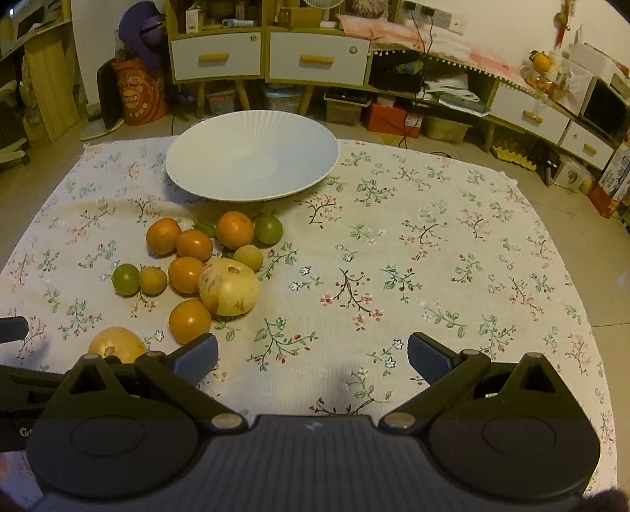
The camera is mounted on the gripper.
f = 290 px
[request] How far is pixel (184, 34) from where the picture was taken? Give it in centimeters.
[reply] 76.4
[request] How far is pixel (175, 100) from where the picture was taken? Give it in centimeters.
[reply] 111.4
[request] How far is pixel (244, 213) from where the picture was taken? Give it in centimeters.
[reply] 30.0
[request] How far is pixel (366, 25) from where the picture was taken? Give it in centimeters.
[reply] 78.3
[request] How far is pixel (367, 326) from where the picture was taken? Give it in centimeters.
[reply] 23.4
